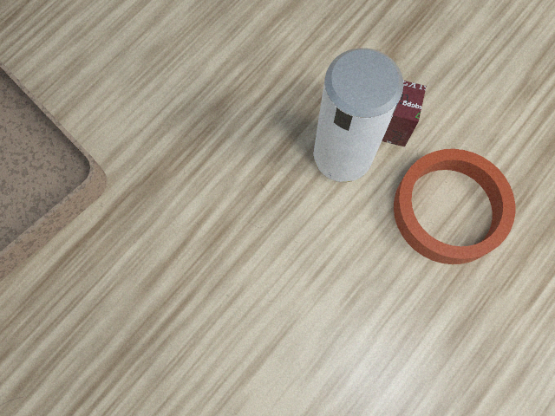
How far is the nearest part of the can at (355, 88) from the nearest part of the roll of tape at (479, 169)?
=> about 3.0 centimeters
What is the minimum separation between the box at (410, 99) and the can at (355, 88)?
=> about 1.1 centimeters
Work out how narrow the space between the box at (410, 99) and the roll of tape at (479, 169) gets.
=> about 2.1 centimeters
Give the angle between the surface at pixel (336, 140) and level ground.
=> about 90°
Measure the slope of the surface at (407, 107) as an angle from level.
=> about 0°
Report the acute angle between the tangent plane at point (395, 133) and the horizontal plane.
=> about 90°
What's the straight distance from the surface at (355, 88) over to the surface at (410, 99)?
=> about 10.6 centimeters
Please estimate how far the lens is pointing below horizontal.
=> about 73°
